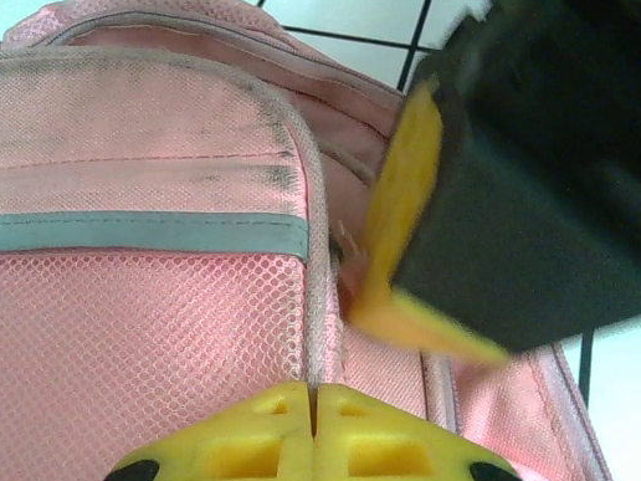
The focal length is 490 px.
how far is the surface at (x=493, y=147) from the grey piping at pixel (x=316, y=305) in real life
A) 25 millimetres
B) 13 millimetres
C) 48 millimetres
D) 7 millimetres
C
Report the depth value at the grey piping at pixel (x=316, y=305).
A) 232 millimetres
B) 22 millimetres
C) 48 millimetres
D) 106 millimetres
D
Determine whether the surface at (x=549, y=211) or the surface at (x=329, y=290) is closer to the camera.
A) the surface at (x=549, y=211)
B) the surface at (x=329, y=290)
A
Quick sanity check: the surface at (x=465, y=262) more than 50 millimetres out from the camera?
A) No
B) Yes
B
The surface at (x=493, y=147) closer than 40 millimetres to the lens?
A) Yes
B) No
B
Looking at this photo, what's the depth of the surface at (x=219, y=240)?
A) 113 millimetres
B) 63 millimetres
A
Report the depth value at the surface at (x=108, y=458).
A) 39 millimetres
B) 103 millimetres
C) 63 millimetres
B
